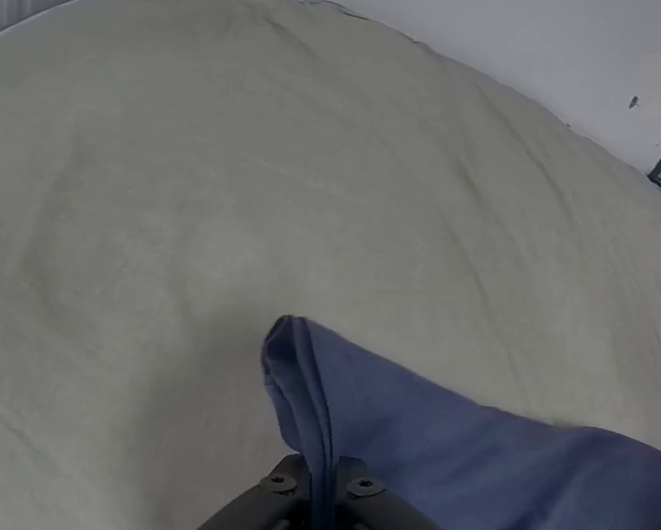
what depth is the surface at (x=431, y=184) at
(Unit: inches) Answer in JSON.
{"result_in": 15.6}
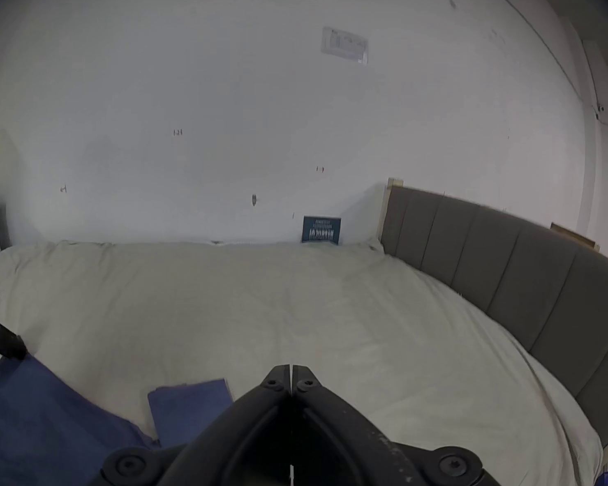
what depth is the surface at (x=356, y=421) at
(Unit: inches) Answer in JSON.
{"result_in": 2.2}
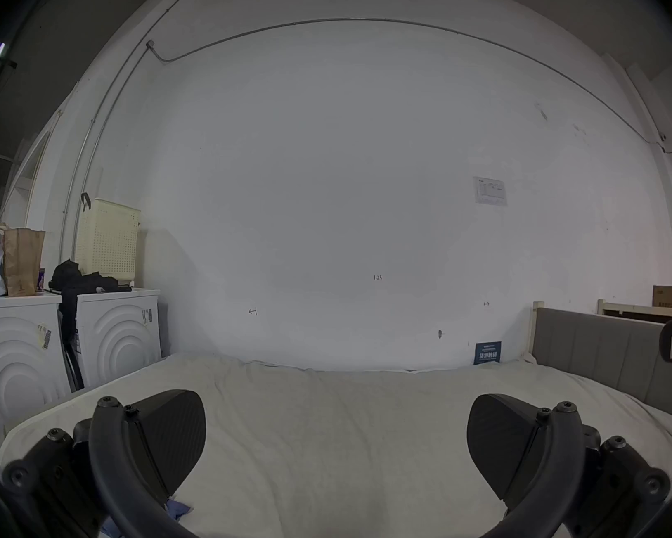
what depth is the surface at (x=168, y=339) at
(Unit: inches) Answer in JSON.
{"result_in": 48.0}
